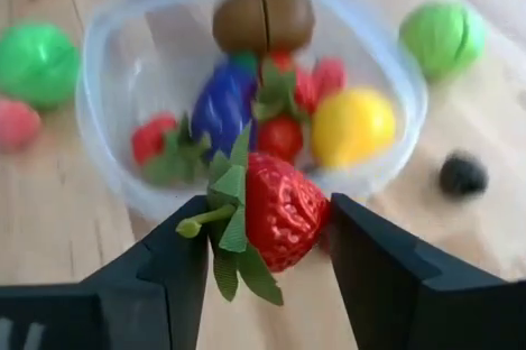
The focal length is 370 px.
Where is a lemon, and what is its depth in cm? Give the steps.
Location: (354, 118)
Opposite edges: (311, 138), (393, 113)
Span in pixels = √((393 − 311)² + (138 − 113)²) = 86 px
Real span ≈ 4.1 cm
Depth = focal length × real span ÷ span in pixels = 370 × 4.1 ÷ 86 = 17.6 cm
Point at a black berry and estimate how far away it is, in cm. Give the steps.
Location: (463, 174)
Opposite edges: (463, 153), (463, 196)
Span in pixels = 196 − 153 = 43 px
Real span ≈ 2.4 cm
Depth = focal length × real span ÷ span in pixels = 370 × 2.4 ÷ 43 = 20.7 cm
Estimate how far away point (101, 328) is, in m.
0.039
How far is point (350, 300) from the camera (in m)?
0.087
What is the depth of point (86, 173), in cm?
20.8
